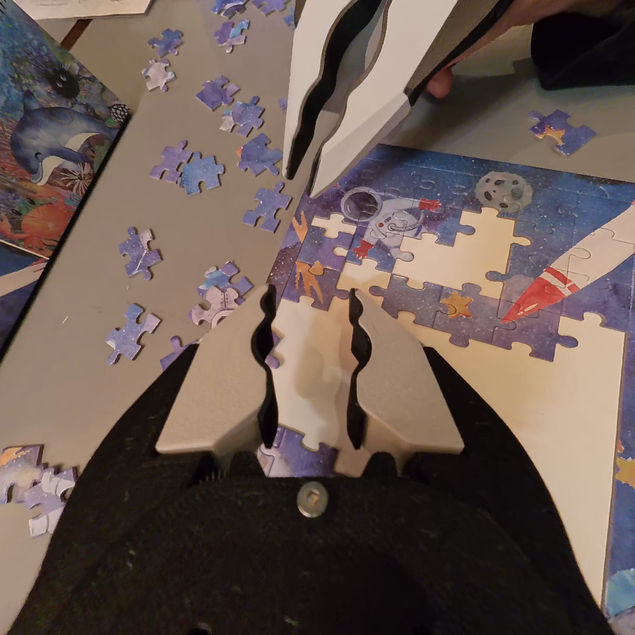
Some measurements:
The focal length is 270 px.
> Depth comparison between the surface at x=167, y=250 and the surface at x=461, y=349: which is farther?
The surface at x=167, y=250
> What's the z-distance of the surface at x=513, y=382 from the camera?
Around 5.6 inches
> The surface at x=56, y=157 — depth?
Around 8.0 inches
